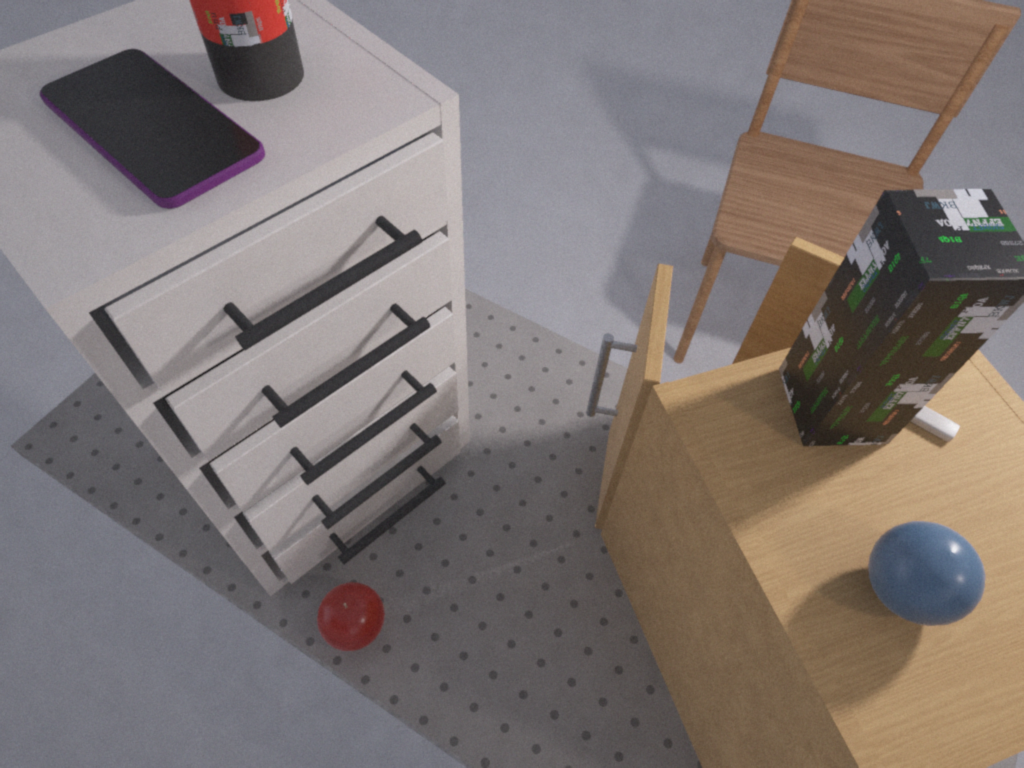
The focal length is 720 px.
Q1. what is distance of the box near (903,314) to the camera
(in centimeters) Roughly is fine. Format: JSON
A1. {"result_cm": 43}

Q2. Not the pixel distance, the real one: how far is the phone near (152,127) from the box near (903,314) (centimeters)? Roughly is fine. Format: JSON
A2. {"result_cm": 48}

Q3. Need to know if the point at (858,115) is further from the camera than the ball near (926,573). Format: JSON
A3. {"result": true}

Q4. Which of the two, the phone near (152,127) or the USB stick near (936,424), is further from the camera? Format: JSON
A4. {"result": "USB stick"}

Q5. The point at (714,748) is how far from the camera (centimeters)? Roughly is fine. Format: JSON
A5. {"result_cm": 67}

